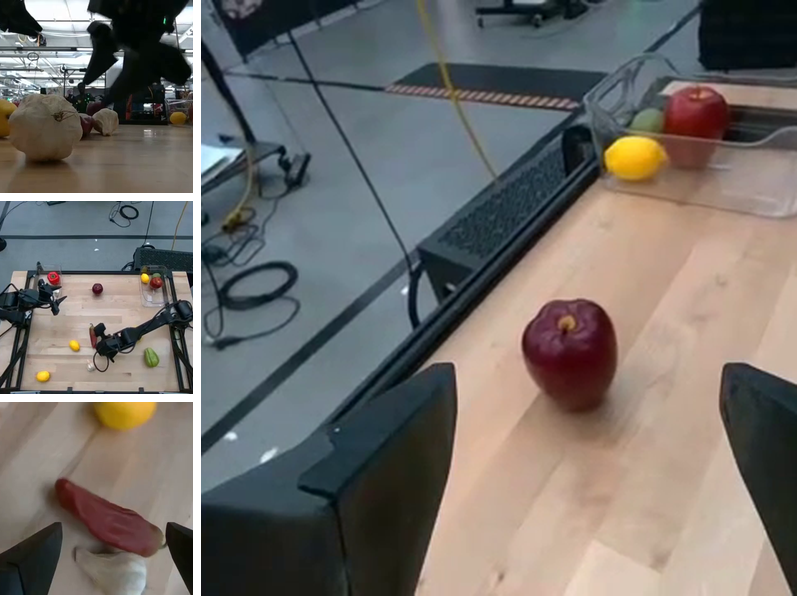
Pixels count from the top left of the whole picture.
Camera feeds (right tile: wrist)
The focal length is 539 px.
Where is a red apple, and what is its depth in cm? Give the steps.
Location: (570, 351)
Opposite edges: (569, 300), (569, 411)
Size in the image = 411 - 300 = 111 px
Actual size ≈ 8.2 cm
Distance = focal length · actual size / size in the image = 539 · 8.2 / 111 = 39.8 cm
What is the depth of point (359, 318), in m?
1.889
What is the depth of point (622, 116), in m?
0.650
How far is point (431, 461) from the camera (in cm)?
8.9
